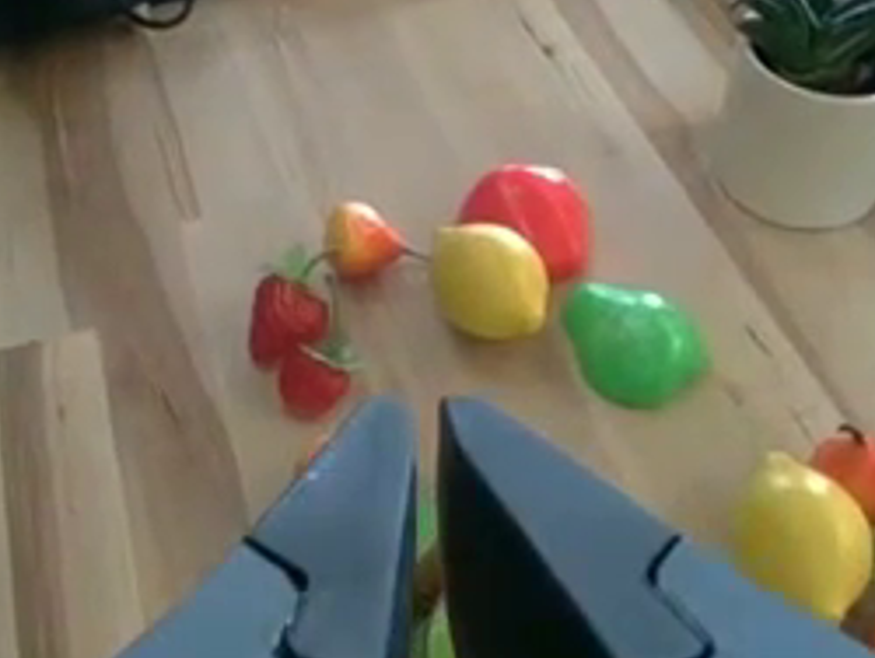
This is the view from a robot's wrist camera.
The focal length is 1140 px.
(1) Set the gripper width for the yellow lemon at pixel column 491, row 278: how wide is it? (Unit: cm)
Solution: 4.5
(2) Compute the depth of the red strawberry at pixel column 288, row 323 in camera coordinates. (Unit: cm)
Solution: 44.6
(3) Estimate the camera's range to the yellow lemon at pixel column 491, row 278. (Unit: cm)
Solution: 44.1
